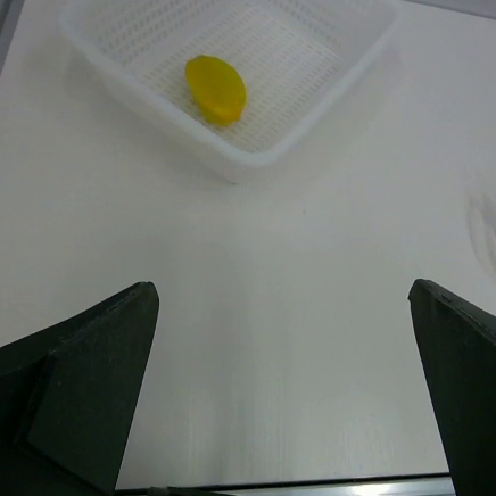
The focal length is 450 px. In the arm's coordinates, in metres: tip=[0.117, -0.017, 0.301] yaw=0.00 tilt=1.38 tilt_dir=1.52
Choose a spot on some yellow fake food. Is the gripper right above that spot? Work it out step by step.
Yellow fake food: pixel (214, 81)
Where the gripper would land: (210, 408)
Offset right in the image ≈ -0.028 m
Offset up in the image ≈ 0.339 m
Image right, in the arm's axes = (cos(yaw), sin(yaw)) = (cos(0.00), sin(0.00)) = (1.000, 0.000)
Image up, in the arm's axes = (-sin(yaw), cos(yaw)) = (0.000, 1.000)
Move = offset right × image right + offset up × image up = -0.028 × (1.000, 0.000) + 0.339 × (0.000, 1.000) = (-0.028, 0.339) m
Goal = tip + move = (0.117, -0.017) + (-0.028, 0.339) = (0.089, 0.322) m
Length of the move = √((-0.028)² + 0.339²) = 0.340 m
Lined up (within 0.02 m)? 0.340 ≥ 0.02, so no
